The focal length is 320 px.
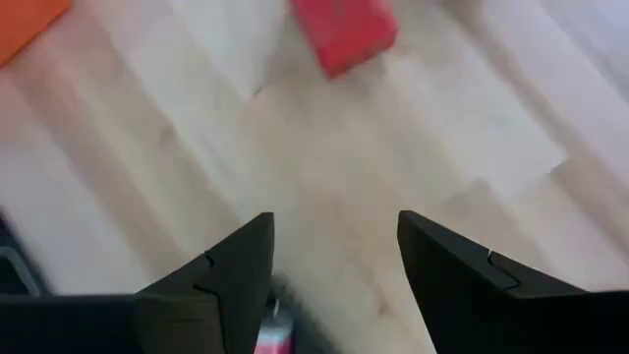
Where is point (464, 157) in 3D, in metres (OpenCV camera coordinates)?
(0.090, -0.011, 0.192)

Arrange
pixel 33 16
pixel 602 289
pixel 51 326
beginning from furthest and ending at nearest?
1. pixel 33 16
2. pixel 602 289
3. pixel 51 326

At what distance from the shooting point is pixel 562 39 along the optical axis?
18.5cm

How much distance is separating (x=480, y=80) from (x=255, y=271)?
17.9 centimetres

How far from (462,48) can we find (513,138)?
2.44 inches

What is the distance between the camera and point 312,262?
7.79 inches

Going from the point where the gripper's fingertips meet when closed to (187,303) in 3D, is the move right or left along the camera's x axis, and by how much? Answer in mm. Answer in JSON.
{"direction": "left", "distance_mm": 31}

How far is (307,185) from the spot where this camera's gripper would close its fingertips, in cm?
9.2

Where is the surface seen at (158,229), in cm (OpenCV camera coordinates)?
(-10.3, 3.5, 21.1)

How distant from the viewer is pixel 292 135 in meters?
0.200

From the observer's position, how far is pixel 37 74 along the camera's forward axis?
8.87 inches

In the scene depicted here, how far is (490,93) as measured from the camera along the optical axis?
191 mm

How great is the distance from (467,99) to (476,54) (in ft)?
0.091

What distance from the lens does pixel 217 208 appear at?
206 millimetres

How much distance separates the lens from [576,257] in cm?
18.4

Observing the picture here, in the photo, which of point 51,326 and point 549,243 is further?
point 549,243

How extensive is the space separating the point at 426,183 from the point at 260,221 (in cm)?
12.8

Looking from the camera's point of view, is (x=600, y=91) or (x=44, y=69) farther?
(x=44, y=69)

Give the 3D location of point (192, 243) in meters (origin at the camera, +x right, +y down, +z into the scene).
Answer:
(-0.080, 0.043, 0.208)

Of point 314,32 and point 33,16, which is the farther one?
point 33,16

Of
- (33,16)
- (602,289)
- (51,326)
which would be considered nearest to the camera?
(51,326)

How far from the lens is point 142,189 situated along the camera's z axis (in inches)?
8.40

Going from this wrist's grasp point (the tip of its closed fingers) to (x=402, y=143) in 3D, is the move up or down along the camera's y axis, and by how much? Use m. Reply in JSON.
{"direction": "up", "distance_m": 0.039}

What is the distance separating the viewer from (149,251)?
0.695 feet

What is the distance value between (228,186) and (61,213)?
124mm

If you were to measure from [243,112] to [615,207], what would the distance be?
22.8 cm

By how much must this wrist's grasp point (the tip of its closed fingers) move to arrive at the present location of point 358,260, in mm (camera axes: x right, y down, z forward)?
(16, 32, 85)
